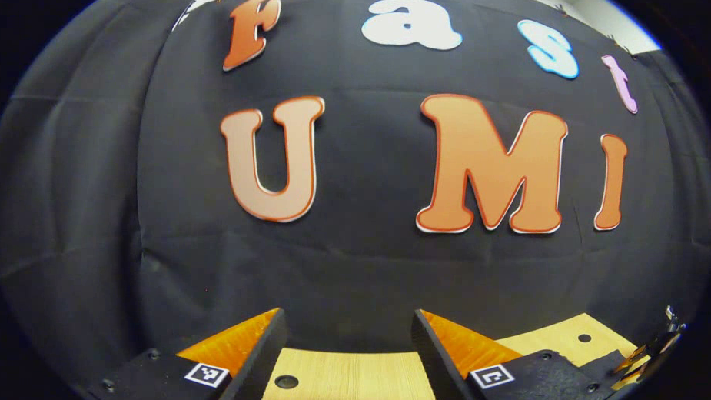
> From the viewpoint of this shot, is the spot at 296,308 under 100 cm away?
yes
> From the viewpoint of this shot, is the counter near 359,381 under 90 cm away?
yes
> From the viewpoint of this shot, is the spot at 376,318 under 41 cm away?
no
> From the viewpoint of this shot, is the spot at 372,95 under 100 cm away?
yes
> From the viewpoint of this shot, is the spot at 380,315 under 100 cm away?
yes
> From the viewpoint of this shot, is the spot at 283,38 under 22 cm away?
no
